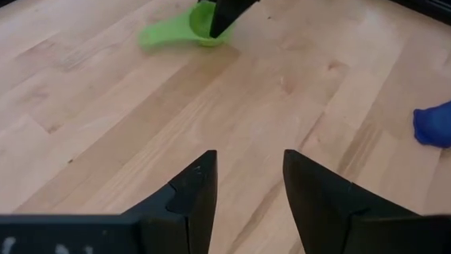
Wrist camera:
Measured sideways from the fingers, the position of the dark blue cup is 263 millimetres right.
Depth-wise, along the approach, the dark blue cup lies in front of the fingers by 203 millimetres.
